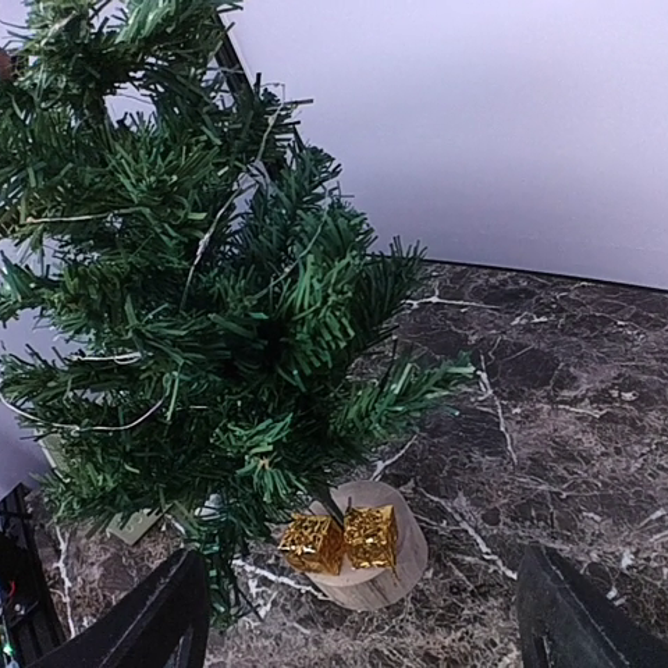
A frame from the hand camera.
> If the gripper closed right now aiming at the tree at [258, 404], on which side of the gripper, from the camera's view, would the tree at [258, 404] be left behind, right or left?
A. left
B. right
A. left
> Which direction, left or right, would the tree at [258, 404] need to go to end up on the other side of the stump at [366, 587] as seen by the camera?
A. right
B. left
A. right
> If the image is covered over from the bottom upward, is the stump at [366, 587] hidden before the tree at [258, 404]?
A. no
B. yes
B. yes
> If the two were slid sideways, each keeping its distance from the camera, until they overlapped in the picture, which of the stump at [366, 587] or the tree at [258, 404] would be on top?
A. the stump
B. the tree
B. the tree
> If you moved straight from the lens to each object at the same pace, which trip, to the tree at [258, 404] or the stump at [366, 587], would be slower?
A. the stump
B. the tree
A. the stump
